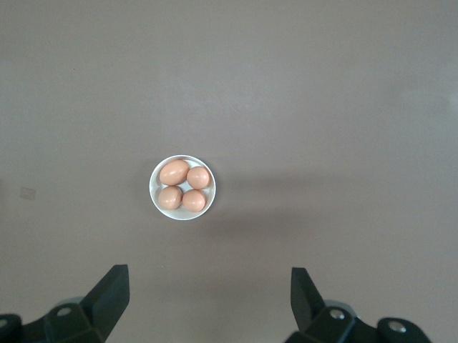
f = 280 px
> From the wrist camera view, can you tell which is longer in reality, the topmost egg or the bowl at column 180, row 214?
bowl
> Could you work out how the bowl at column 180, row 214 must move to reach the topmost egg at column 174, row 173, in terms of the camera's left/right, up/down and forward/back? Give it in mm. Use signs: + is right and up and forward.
(-10, 76, -11)
